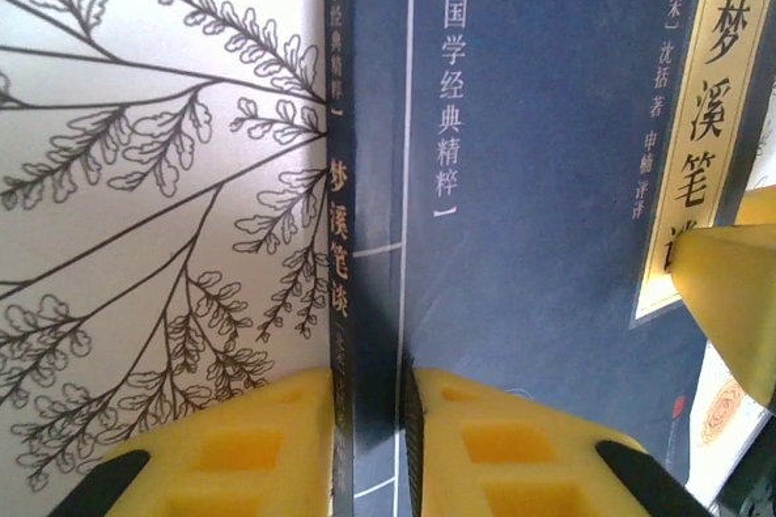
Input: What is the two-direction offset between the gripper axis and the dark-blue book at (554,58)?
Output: right 3.2 cm, up 5.6 cm
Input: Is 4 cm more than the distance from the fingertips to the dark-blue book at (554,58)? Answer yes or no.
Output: no
